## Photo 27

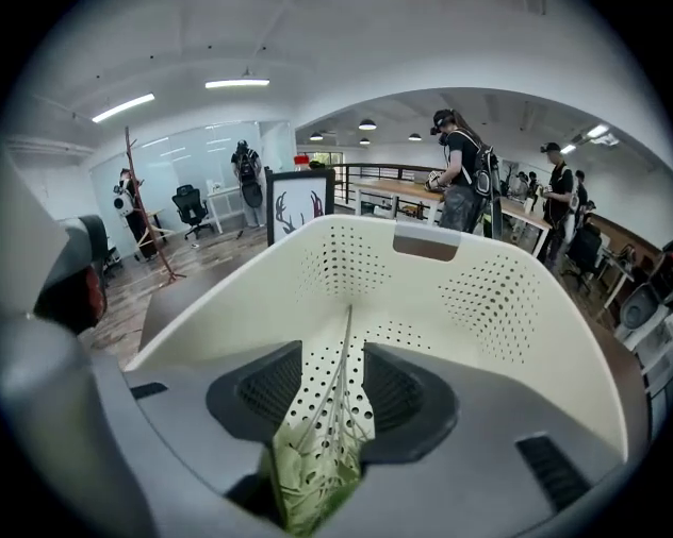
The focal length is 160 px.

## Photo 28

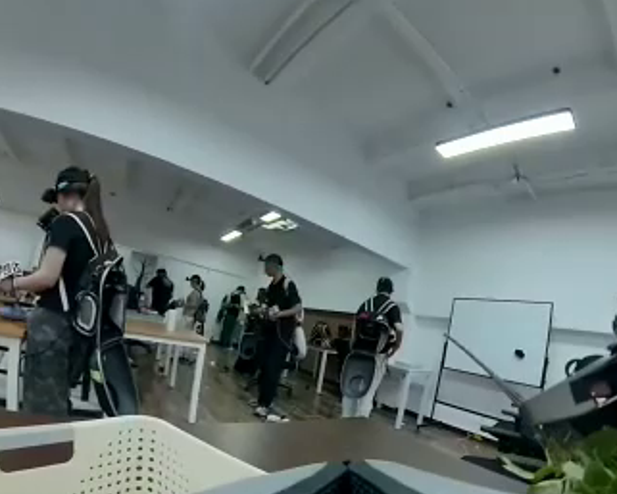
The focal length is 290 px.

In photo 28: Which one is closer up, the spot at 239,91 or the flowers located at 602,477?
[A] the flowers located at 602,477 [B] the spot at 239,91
A
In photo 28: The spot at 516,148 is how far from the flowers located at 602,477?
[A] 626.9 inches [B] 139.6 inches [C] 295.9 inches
B
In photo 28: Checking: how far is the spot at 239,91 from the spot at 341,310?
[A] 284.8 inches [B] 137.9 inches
B
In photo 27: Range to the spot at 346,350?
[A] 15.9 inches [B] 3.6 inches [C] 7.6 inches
C
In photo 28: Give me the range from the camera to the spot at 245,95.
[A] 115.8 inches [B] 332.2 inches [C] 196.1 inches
A
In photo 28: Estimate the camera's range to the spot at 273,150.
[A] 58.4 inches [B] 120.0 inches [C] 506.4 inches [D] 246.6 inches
B
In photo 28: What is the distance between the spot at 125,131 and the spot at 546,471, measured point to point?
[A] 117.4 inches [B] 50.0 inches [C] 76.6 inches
A
